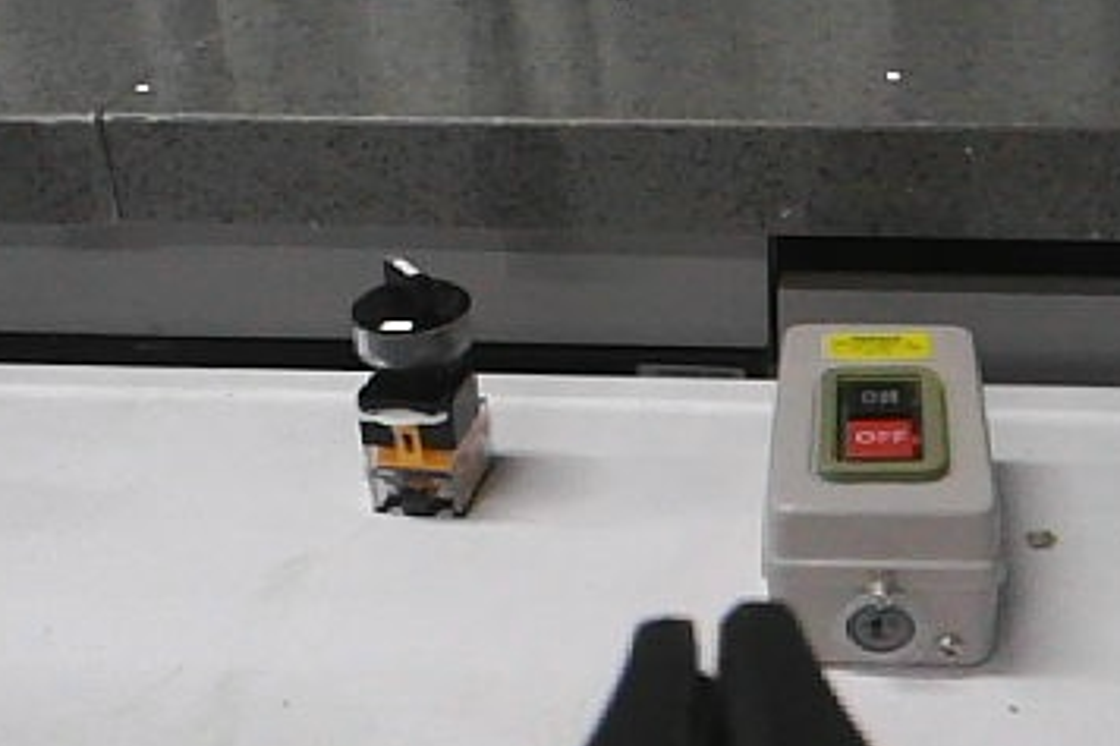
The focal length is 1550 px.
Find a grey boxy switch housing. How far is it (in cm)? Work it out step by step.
Position in the image: (882, 549)
Endpoints: (769, 495), (995, 495)
Apparent span = 995 − 769 = 226 px
Actual span ≈ 5.5 cm
Depth = focal length × actual span ÷ apparent span = 1550 × 5.5 ÷ 226 = 37.7 cm
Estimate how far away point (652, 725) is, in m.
0.093
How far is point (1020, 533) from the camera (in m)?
0.445
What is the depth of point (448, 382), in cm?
45.0
